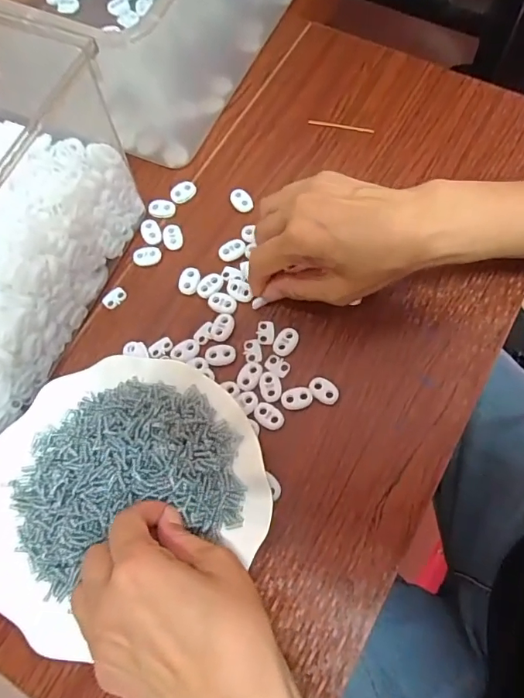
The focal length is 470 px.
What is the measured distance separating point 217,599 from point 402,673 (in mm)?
209

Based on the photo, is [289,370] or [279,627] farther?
[289,370]

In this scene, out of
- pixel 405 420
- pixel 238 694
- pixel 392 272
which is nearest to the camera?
pixel 238 694

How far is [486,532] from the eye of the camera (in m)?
0.410

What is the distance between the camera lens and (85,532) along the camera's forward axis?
0.994 feet

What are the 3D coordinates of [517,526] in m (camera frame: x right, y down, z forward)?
(0.221, 0.153, 0.388)

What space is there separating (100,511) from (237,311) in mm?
170

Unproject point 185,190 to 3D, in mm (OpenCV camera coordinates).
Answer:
(-64, -134, 406)

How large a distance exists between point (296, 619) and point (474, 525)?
0.718 ft

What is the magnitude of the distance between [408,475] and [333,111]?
1.059 feet

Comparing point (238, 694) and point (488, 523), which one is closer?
point (238, 694)

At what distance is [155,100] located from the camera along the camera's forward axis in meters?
0.430

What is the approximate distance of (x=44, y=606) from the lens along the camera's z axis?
0.979 ft

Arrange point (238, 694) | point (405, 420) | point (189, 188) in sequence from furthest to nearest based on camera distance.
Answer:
1. point (189, 188)
2. point (405, 420)
3. point (238, 694)

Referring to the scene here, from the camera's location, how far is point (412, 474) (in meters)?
0.314

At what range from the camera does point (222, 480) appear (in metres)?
0.309

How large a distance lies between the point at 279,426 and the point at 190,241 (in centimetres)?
17.1

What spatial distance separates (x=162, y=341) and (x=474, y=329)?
0.237 metres

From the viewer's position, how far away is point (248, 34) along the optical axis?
46.1 cm

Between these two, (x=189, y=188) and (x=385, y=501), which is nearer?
(x=385, y=501)

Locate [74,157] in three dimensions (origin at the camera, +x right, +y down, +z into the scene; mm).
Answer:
(-136, -141, 357)

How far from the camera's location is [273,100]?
438 millimetres

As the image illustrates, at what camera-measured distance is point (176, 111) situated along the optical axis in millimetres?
431
